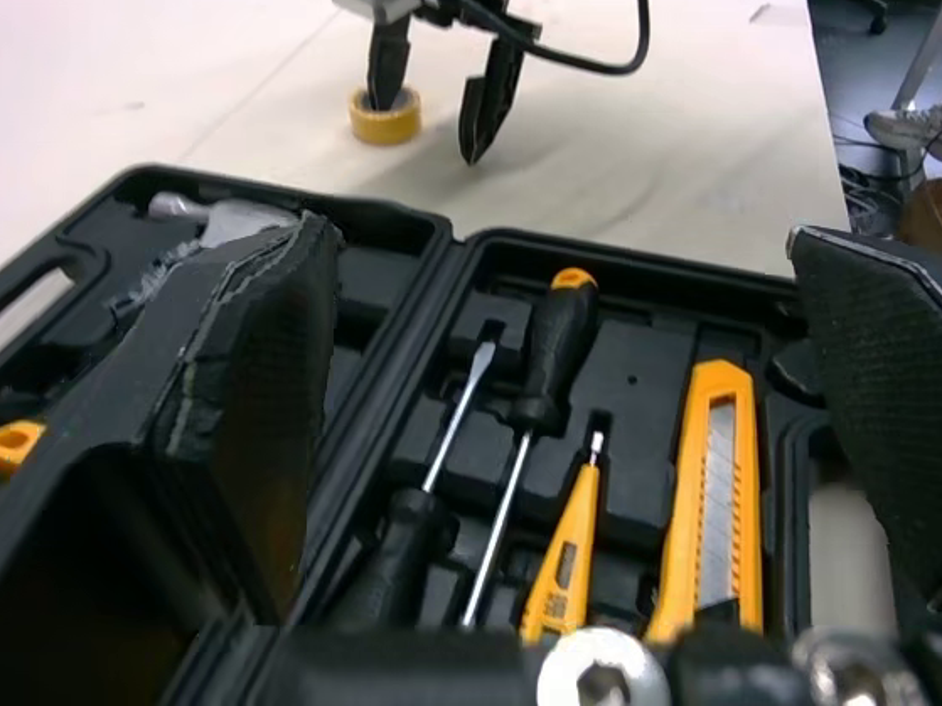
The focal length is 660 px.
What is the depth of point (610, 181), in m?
0.39
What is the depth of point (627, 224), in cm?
36.5
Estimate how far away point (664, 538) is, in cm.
21.5
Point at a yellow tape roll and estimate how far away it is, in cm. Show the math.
Pixel: (396, 125)
Edges: (351, 117), (420, 117)
Span in the image = 420 - 351 = 69 px
Real span ≈ 4.2 cm
Distance from the camera = focal length * real span / span in the image = 660 * 4.2 / 69 = 40.2 cm
